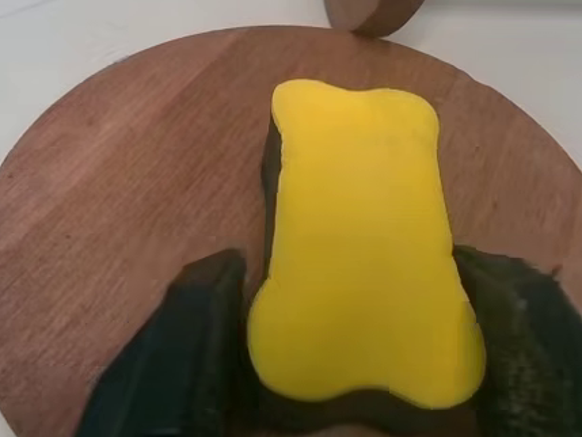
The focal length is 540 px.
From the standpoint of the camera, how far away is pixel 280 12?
19.3 centimetres

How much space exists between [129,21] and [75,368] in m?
0.13

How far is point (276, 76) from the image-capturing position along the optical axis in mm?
152

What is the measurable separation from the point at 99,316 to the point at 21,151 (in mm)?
51

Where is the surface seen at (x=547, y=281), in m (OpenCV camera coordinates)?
(0.040, 0.010, 0.083)

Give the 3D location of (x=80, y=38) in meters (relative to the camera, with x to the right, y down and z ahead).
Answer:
(-0.068, -0.058, 0.175)

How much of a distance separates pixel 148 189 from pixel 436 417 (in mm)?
78

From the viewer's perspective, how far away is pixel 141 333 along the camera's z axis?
0.08m

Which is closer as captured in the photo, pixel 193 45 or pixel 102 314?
pixel 102 314

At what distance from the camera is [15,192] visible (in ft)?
0.40

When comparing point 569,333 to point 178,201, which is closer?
point 569,333

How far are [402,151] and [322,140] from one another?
1.7 centimetres

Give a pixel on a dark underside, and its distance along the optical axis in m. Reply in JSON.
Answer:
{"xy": [360, 410], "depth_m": 0.089}

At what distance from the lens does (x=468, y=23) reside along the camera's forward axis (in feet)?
0.64

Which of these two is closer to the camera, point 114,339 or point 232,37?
point 114,339

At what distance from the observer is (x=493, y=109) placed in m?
0.15

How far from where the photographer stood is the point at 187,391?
0.07m

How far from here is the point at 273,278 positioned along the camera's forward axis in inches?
3.67
